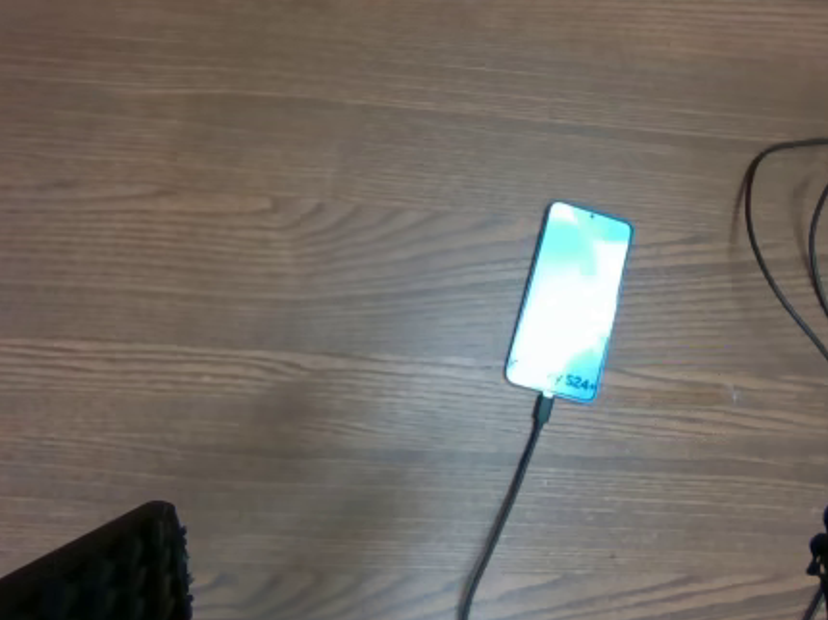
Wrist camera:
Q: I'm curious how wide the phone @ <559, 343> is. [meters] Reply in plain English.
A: Just about 0.077 m.
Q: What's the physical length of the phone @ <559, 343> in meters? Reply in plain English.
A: About 0.155 m.
